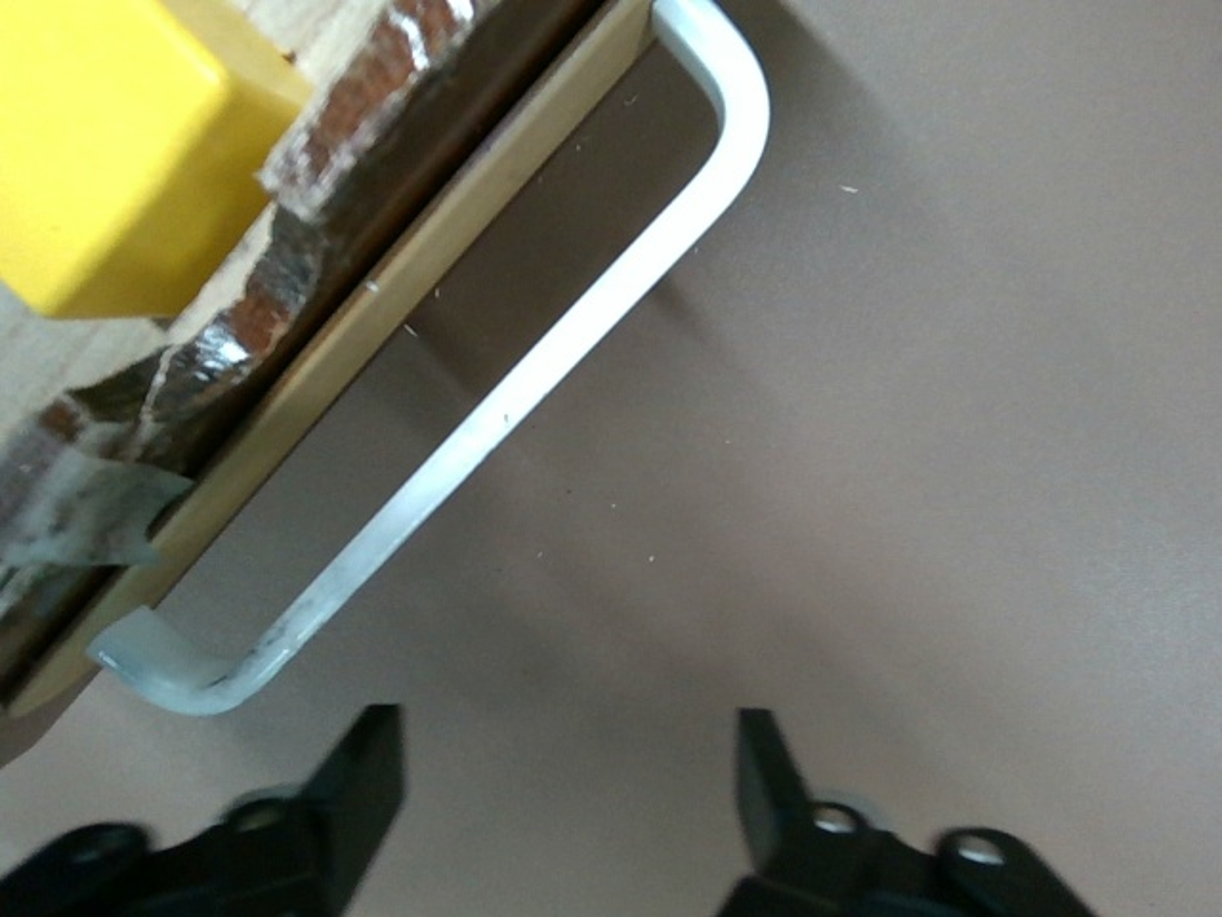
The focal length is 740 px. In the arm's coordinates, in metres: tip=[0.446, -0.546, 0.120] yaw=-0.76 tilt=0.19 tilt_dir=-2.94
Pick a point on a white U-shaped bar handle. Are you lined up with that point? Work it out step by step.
White U-shaped bar handle: at (180, 677)
Where the gripper would land: (625, 548)
Offset right in the picture ≈ -0.075 m
Offset up in the picture ≈ 0.025 m, after correcting for the viewing angle (in raw pixels, the point is below the landing spot)
Picture right, in the arm's axes = (cos(yaw), sin(yaw)) = (cos(-0.76), sin(-0.76)) = (0.725, -0.689)
Picture up, in the arm's axes = (-sin(yaw), cos(yaw)) = (0.689, 0.725)
Move = offset right · picture right + offset up · picture up = -0.075 · (0.725, -0.689) + 0.025 · (0.689, 0.725) = (-0.037, 0.070) m
New position = tip + move = (0.446, -0.546) + (-0.037, 0.070) = (0.409, -0.476) m
Distance to move = √((-0.037)² + 0.070²) = 0.079 m
Lined up (within 0.02 m)? 0.079 ≥ 0.02, so no
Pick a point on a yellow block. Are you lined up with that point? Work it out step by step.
Yellow block: at (146, 109)
Where the gripper would land: (625, 548)
Offset right in the picture ≈ -0.051 m
Offset up in the picture ≈ 0.126 m
Picture right, in the arm's axes = (cos(yaw), sin(yaw)) = (cos(-0.76), sin(-0.76)) = (0.725, -0.689)
Picture up, in the arm's axes = (-sin(yaw), cos(yaw)) = (0.689, 0.725)
Move = offset right · picture right + offset up · picture up = -0.051 · (0.725, -0.689) + 0.126 · (0.689, 0.725) = (0.050, 0.126) m
New position = tip + move = (0.446, -0.546) + (0.050, 0.126) = (0.496, -0.420) m
Distance to move = √(0.050² + 0.126²) = 0.136 m
Lined up (within 0.02 m)? 0.136 ≥ 0.02, so no
